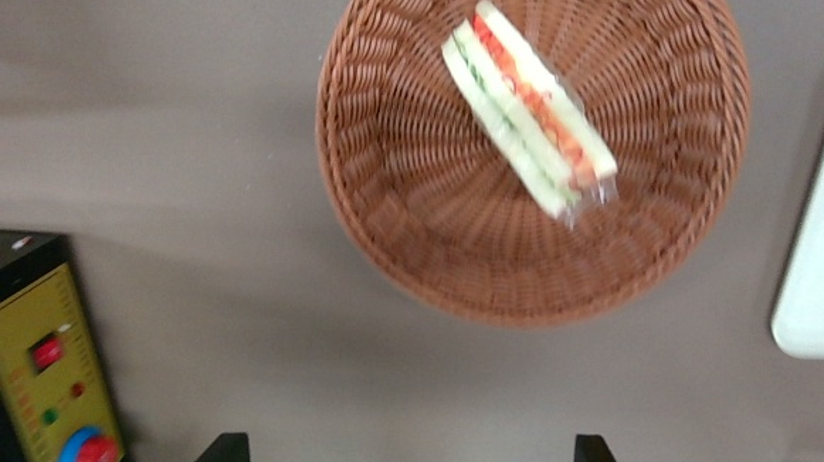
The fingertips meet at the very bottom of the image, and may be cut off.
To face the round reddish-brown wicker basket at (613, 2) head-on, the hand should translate 5 in to the right and 8 in up.
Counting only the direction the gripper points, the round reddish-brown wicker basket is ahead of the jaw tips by 10 in.
